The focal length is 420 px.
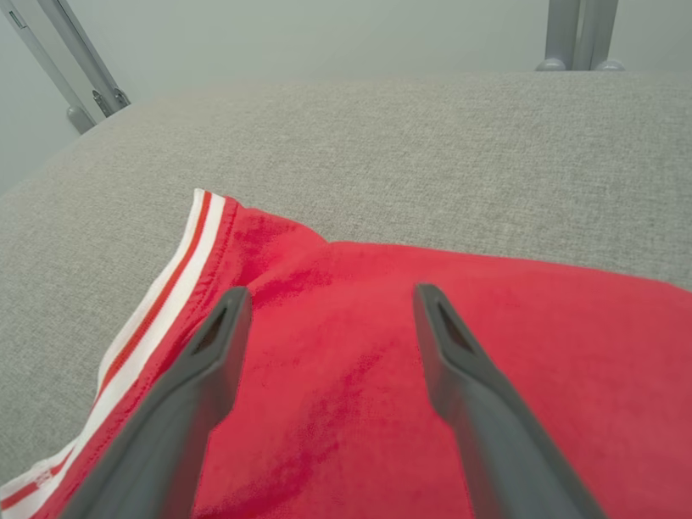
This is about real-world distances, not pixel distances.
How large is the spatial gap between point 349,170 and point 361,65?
1.713ft

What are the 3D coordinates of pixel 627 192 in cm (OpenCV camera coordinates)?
(13.4, -3.2, 20.6)

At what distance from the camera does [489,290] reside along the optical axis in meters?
0.149

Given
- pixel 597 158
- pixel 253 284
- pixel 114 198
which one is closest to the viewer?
pixel 253 284

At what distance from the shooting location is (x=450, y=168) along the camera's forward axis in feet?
0.813

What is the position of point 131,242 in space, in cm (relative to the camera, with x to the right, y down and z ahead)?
(-14.5, -1.1, 27.4)

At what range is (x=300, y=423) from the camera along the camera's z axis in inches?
5.04

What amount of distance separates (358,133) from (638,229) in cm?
18.2

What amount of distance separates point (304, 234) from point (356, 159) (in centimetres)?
10.0

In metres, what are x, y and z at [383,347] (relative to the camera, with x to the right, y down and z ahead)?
(0.012, 0.029, 0.138)

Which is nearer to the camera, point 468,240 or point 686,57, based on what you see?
point 468,240

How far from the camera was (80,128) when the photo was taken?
0.995 metres

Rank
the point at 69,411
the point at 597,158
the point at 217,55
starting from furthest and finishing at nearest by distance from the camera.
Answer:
the point at 217,55 → the point at 597,158 → the point at 69,411

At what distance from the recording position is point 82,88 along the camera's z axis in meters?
0.990

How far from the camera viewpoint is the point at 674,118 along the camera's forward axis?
0.796ft

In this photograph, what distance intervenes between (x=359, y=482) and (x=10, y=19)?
46.41 inches

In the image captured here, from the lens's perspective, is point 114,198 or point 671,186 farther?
point 114,198

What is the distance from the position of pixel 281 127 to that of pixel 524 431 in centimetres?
31.3

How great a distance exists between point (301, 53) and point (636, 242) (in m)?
0.700

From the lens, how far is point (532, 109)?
0.914 feet

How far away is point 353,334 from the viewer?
0.471 feet

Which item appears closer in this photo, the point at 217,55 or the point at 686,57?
the point at 686,57

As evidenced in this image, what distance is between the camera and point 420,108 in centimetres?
31.3
